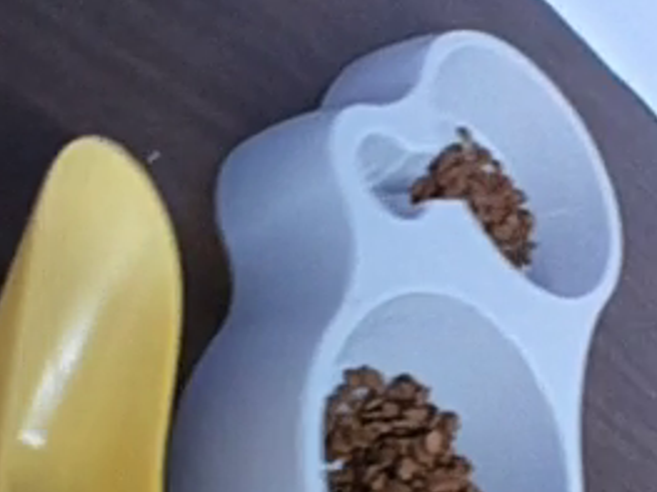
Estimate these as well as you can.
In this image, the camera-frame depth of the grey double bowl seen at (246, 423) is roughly 24.5 cm.
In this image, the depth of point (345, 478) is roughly 29.1 cm.
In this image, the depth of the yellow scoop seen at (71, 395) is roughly 20.1 cm.
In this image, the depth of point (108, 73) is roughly 30.1 cm.
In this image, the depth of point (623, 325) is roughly 47.4 cm.
